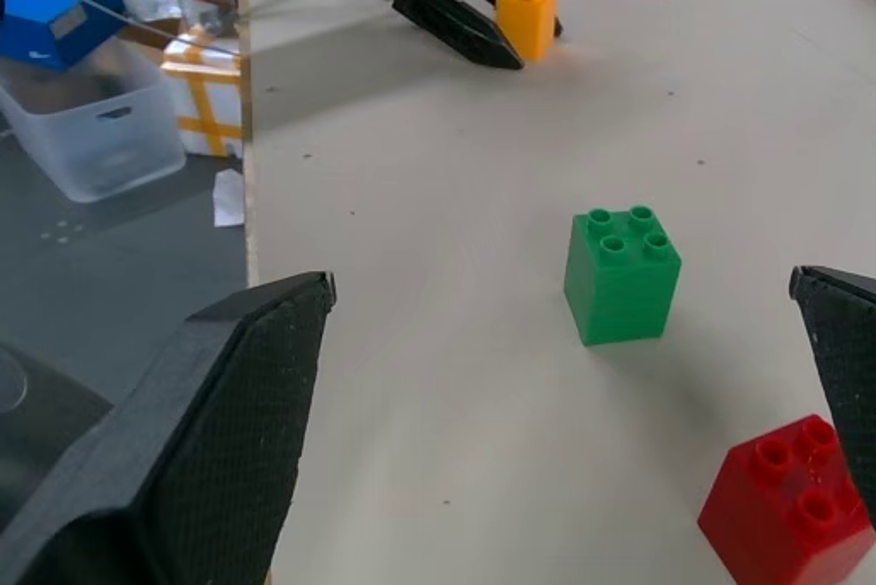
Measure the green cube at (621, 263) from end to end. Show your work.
Actual size ~ 4.7 cm
Edges: (617, 212), (627, 339)
Size in pixels = sqrt((627 - 617)**2 + (339 - 212)**2) = 127 px
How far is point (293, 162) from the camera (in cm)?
32.6
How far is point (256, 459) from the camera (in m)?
0.074
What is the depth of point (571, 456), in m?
0.209
